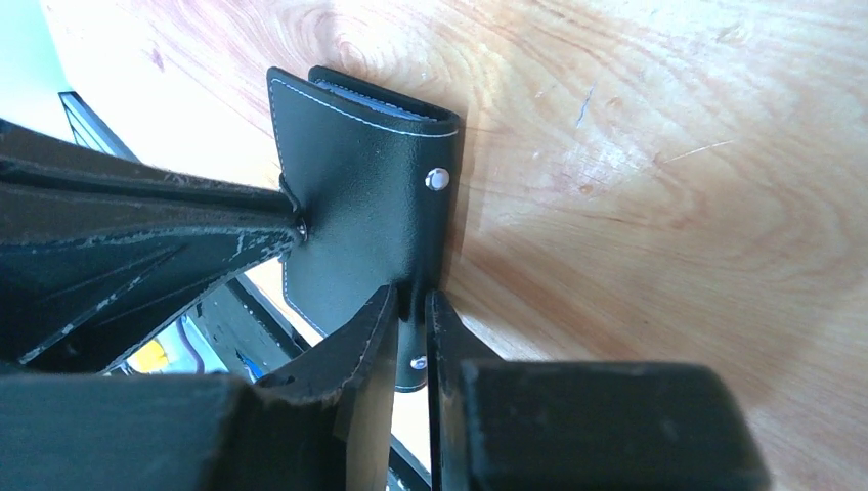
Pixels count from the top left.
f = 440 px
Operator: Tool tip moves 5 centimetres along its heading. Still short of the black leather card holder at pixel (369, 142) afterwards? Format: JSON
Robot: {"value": false}
